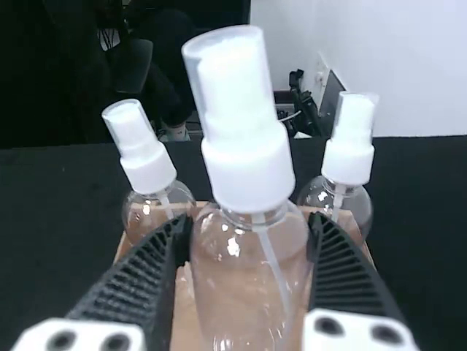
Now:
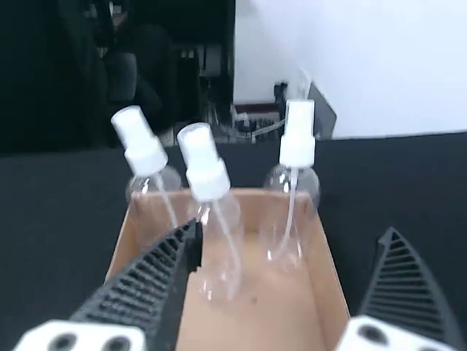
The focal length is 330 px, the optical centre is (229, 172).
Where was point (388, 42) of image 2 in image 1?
[422, 28]
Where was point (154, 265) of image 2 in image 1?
on the gripper
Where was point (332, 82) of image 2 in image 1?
[354, 71]
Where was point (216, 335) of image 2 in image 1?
out of view
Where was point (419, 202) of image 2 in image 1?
out of view
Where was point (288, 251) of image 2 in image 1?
hidden
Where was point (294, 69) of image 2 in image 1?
[311, 56]
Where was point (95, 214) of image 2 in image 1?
[89, 225]
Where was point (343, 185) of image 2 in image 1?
[384, 195]
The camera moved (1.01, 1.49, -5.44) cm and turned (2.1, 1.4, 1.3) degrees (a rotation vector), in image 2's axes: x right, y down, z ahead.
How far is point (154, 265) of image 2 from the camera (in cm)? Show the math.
In image 1: it moves with the camera, so can't triangulate
Depth by eye ≈ 10.1 cm
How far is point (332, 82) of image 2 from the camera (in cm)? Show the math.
In image 1: (354, 71)
Lens distortion: small
Without the rotation = (354, 71) rotated by (-2.1, -1.4, -1.3) degrees = (341, 82)
Disparity in x = 341 − 332 = 9 px, too small to triangulate
Depth by eye ≈ 103.1 cm
